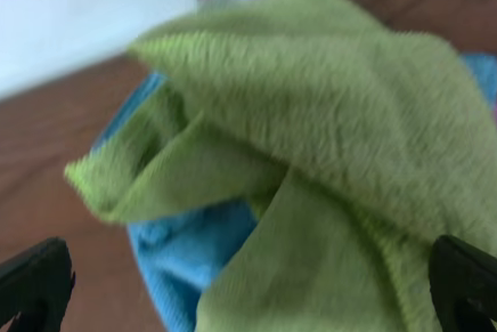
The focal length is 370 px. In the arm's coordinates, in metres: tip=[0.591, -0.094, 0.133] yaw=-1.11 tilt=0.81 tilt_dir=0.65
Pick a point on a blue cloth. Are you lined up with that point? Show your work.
Blue cloth: at (185, 243)
Spot straight below the gripper: (263, 268)
Offset right in the image ≈ -0.037 m
Offset up in the image ≈ 0.011 m
Image right, in the arm's axes = (cos(yaw), sin(yaw)) = (cos(-1.11), sin(-1.11)) = (0.445, -0.896)
Image up, in the arm's axes = (-sin(yaw), cos(yaw)) = (0.896, 0.445)
Move = offset right × image right + offset up × image up = -0.037 × (0.445, -0.896) + 0.011 × (0.896, 0.445) = (-0.007, 0.038) m
Target = tip + move = (0.591, -0.094) + (-0.007, 0.038) = (0.584, -0.056) m
Distance to move = √((-0.007)² + 0.038²) = 0.039 m
Lined up (within 0.02 m)? 0.039 ≥ 0.02, so no
